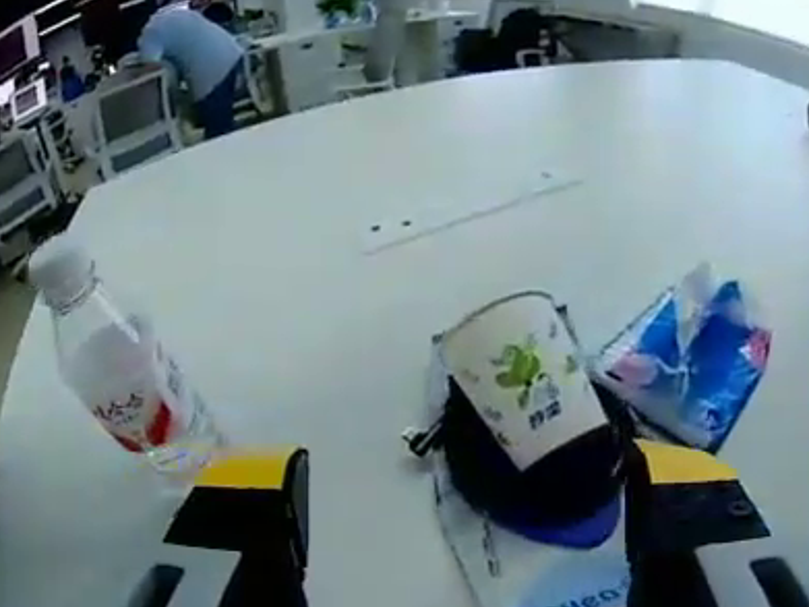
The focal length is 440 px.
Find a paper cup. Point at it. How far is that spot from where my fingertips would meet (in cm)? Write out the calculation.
Where the fingertips would meet: pixel (445, 434), depth ≈ 12.4 cm
Paper cup: pixel (514, 357), depth ≈ 20.8 cm
Forward = object depth - fingertip depth = 20.8 - 12.4 = 8.4 cm
Right of the fingertips ≈ 3.2 cm
Down from the fingertips ≈ -0.6 cm
Distance = sqrt(forward^2 + right^2 + down^2) = sqrt(8.4^2 + 3.2^2 + (-0.6)^2) = 9.0 cm
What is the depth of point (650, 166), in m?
0.57
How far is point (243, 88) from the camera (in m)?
2.42
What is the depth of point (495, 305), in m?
0.22
